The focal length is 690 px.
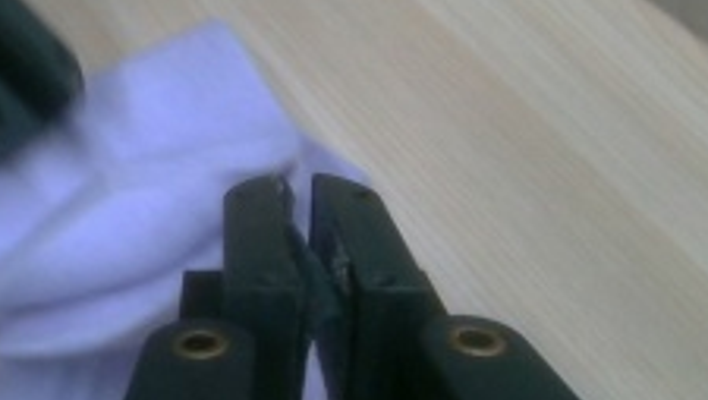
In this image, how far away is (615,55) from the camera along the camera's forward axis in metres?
0.203

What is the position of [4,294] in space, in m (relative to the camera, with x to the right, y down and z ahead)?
(-0.076, 0.021, 0.140)

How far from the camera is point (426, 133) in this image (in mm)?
186

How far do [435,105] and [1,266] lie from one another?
0.118 metres

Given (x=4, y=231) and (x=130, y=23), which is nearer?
(x=4, y=231)

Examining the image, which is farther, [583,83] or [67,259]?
[583,83]

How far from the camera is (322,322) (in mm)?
81

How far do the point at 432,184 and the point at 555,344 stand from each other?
0.047m

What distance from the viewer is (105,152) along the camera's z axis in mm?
163

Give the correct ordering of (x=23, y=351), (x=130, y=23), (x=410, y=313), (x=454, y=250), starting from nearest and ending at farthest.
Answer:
(x=410, y=313), (x=23, y=351), (x=454, y=250), (x=130, y=23)

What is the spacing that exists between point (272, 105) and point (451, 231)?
0.185 ft

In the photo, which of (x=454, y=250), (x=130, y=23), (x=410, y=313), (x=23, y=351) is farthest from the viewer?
(x=130, y=23)

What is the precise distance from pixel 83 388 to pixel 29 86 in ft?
0.223

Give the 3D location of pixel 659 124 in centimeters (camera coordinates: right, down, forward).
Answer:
(7.8, -2.0, 19.4)

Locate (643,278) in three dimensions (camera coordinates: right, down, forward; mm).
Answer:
(66, 18, 173)

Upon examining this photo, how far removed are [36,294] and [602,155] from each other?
143 mm

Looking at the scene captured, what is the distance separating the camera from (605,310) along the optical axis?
0.554 feet

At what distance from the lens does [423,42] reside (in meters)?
0.200

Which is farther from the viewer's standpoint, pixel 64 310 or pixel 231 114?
pixel 231 114

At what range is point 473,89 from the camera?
0.194 metres

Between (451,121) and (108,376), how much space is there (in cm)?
10.9

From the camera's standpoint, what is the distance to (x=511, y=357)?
0.226 feet

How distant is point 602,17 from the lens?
209 mm
